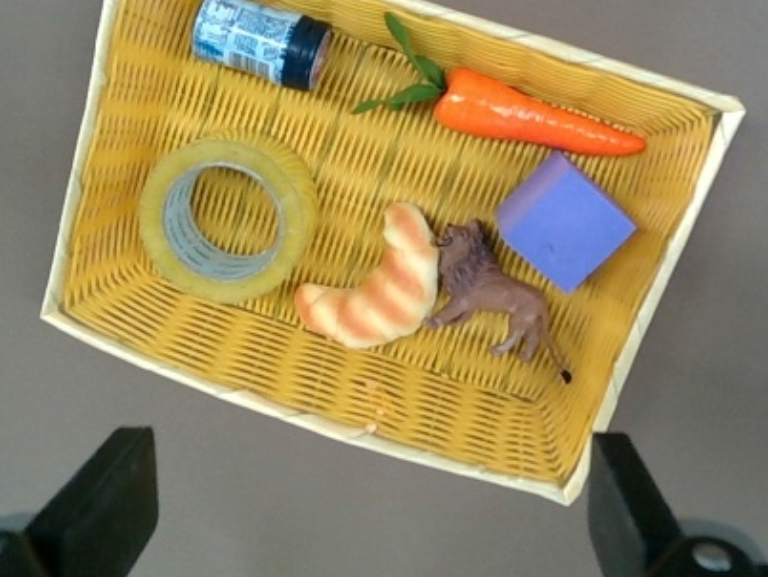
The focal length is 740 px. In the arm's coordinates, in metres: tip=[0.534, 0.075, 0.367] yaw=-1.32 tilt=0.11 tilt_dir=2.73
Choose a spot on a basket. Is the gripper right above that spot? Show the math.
Basket: pixel (90, 199)
Spot straight below the gripper: (442, 162)
Gap right in the picture ≈ -0.235 m
Gap up in the picture ≈ -0.017 m
Picture right, in the arm's axes = (cos(yaw), sin(yaw)) = (cos(-1.32), sin(-1.32)) = (0.248, -0.969)
Picture up, in the arm's axes = (-sin(yaw), cos(yaw)) = (0.969, 0.248)
Move = gap right * picture right + gap up * picture up = -0.235 * (0.248, -0.969) + (-0.017) * (0.969, 0.248) = (-0.075, 0.223) m
Target = tip + move = (0.534, 0.075) + (-0.075, 0.223) = (0.459, 0.298) m
Length of the move = sqrt((-0.075)^2 + 0.223^2) = 0.235 m
Lined up (within 0.02 m)? 0.235 >= 0.02, so no
